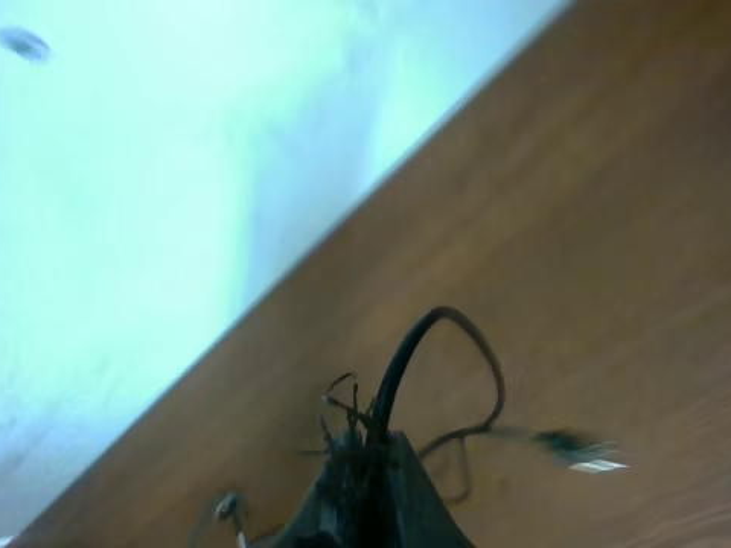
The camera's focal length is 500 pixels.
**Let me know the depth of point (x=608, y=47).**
40.3 centimeters

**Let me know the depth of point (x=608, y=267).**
37.9 centimeters

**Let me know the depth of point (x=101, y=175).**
40.6 centimeters

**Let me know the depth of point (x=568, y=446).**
37.8 centimeters

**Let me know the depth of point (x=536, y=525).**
38.4 centimeters

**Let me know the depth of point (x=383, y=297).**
51.5 centimeters

